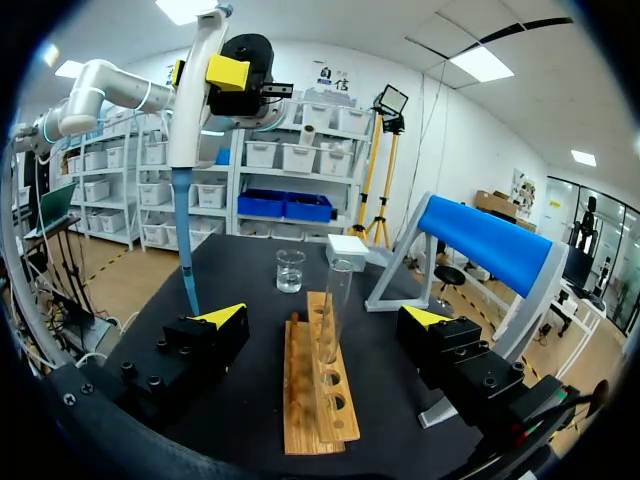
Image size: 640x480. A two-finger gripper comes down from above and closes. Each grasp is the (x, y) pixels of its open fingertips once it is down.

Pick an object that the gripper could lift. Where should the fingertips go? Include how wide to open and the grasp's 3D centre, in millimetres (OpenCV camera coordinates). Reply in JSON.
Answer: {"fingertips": [[271, 271], [308, 273]], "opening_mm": 82, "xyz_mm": [-76, 84, 456]}

